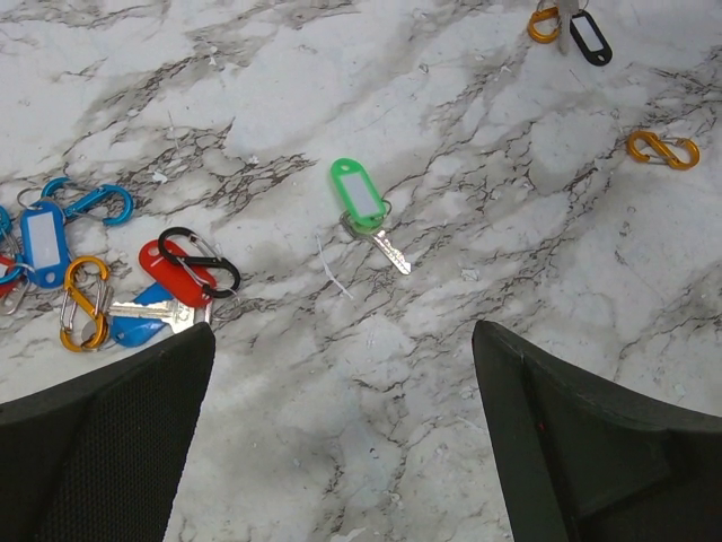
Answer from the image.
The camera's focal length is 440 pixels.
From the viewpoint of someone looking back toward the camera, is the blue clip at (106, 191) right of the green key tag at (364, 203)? yes
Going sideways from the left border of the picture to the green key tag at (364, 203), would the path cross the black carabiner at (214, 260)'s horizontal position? yes
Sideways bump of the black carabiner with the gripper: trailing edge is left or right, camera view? right
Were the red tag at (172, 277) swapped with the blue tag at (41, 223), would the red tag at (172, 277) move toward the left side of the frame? yes
